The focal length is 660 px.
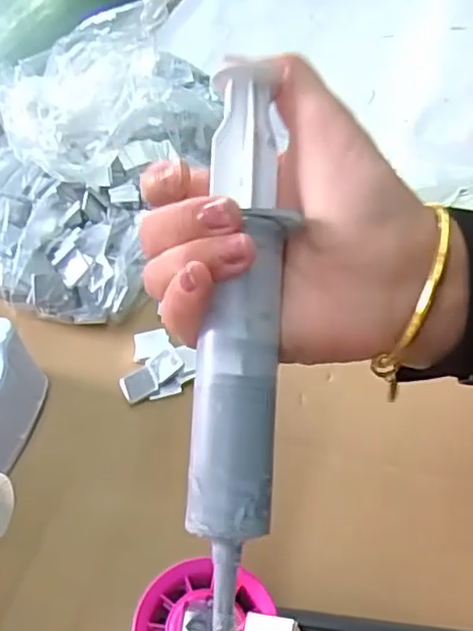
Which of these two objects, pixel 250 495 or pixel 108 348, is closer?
pixel 250 495

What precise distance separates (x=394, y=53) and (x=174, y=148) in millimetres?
280

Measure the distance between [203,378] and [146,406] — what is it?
0.156 m

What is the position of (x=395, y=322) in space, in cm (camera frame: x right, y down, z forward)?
(5.9, 0.2, 24.3)

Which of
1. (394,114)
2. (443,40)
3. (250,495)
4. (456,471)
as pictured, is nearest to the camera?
(250,495)

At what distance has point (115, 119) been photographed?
15.88 inches

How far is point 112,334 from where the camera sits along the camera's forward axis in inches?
16.74

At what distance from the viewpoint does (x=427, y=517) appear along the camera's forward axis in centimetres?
35.7

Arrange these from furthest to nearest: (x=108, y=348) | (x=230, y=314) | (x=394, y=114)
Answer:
(x=394, y=114) > (x=108, y=348) > (x=230, y=314)

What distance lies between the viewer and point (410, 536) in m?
0.357

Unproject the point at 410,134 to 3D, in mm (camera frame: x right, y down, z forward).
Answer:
(147, -153, 559)

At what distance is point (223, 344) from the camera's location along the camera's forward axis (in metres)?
0.238

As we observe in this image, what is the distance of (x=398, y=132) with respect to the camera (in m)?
0.560

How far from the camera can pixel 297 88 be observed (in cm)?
26.5

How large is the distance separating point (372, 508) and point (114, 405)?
0.160 m

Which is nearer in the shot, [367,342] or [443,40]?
[367,342]

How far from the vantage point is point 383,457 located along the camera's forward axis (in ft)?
1.191

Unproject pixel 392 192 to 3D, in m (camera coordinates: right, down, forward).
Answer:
(0.058, -0.045, 0.243)

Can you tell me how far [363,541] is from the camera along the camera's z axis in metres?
0.361

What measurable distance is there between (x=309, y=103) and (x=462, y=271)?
0.290 feet

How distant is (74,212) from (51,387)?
0.122 m

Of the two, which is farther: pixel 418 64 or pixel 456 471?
pixel 418 64

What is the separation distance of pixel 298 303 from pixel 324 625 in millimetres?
137
